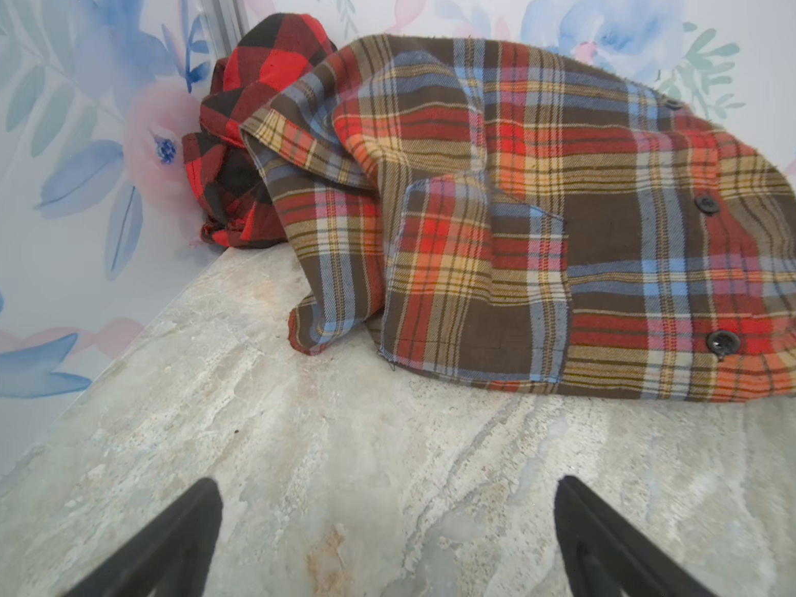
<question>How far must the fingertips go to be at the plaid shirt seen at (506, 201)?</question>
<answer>0.18 m</answer>
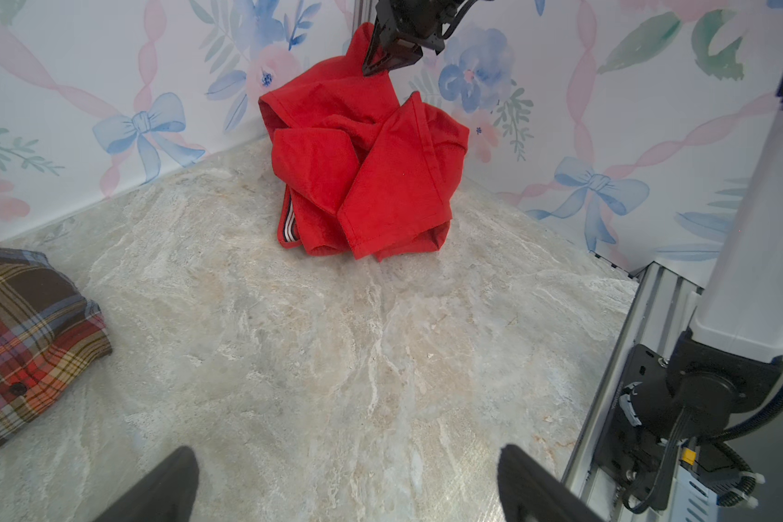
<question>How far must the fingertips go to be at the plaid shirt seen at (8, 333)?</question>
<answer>0.38 m</answer>
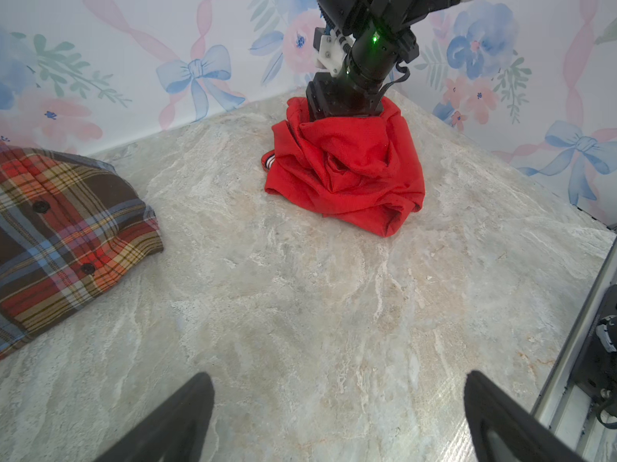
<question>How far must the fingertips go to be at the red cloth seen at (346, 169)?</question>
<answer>0.34 m</answer>
